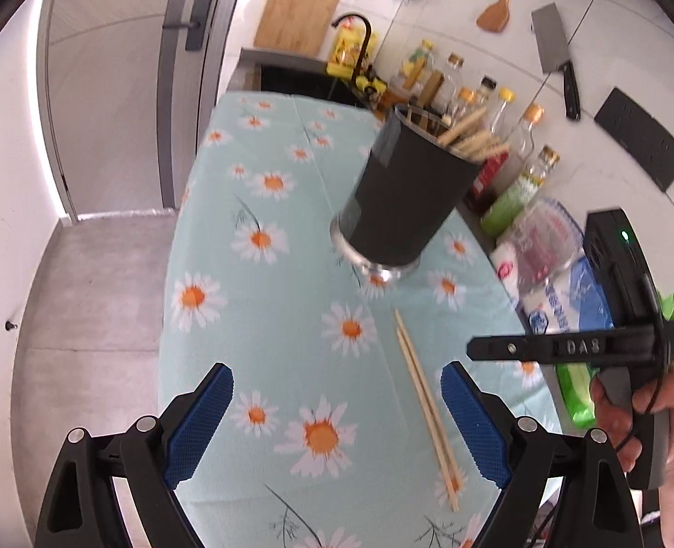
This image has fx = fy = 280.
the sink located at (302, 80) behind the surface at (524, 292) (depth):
53.6 cm
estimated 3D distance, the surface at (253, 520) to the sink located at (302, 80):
118.4 cm
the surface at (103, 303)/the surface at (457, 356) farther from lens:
the surface at (103, 303)
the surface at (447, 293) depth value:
33.5 cm
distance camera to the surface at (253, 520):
13.7 cm
